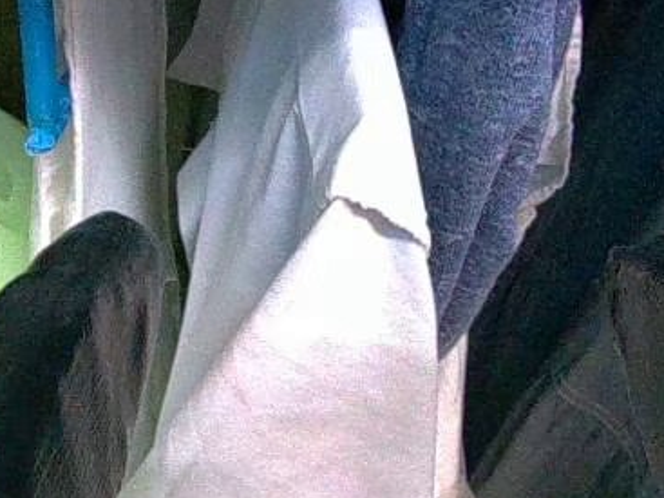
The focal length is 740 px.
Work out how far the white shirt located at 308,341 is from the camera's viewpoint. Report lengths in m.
0.144 m
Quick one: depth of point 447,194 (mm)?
161 mm
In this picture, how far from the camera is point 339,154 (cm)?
14.9 cm
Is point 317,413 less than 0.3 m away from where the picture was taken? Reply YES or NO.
YES
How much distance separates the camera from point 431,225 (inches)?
6.4 in
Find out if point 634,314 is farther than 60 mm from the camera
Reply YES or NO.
YES
